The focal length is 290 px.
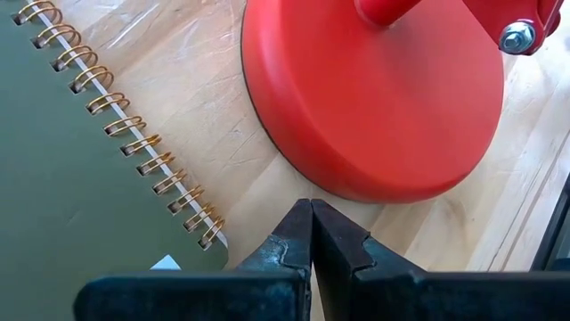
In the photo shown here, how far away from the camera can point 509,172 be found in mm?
204

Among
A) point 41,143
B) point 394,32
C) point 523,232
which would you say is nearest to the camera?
point 41,143

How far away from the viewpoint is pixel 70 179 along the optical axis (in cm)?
10.7

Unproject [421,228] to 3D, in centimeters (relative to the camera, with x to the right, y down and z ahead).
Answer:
(8.2, 4.0, 17.5)

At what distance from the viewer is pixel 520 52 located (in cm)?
9.8

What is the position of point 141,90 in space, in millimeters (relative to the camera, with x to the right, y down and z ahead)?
(-60, -30, 119)

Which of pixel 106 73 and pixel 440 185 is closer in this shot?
pixel 106 73

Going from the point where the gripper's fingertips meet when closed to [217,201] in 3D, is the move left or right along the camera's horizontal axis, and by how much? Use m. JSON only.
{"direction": "left", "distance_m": 0.041}

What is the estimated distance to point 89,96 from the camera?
11.0cm

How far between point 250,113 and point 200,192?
4.3cm

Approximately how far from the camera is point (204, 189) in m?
0.12

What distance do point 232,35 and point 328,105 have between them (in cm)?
5.8

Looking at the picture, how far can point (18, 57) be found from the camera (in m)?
0.10

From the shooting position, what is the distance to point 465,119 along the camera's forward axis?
15.5cm

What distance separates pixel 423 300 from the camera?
0.04 meters

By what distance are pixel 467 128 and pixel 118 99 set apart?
17.0cm

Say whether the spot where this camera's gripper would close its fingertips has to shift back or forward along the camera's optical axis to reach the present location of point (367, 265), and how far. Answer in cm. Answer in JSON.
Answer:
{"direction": "back", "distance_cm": 5.0}

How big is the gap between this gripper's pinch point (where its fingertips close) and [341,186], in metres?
0.03

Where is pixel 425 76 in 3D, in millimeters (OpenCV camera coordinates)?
(71, -44, 146)

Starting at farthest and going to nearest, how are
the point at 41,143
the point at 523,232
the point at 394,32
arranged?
the point at 523,232, the point at 394,32, the point at 41,143

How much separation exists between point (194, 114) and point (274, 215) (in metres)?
0.06

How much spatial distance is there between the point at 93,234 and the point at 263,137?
0.259ft

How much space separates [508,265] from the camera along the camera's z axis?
0.20 metres

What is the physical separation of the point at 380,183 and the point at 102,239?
117 mm

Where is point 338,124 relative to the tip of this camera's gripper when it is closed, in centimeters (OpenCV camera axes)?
(1.3, -3.6, 1.6)

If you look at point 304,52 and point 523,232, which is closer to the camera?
point 304,52
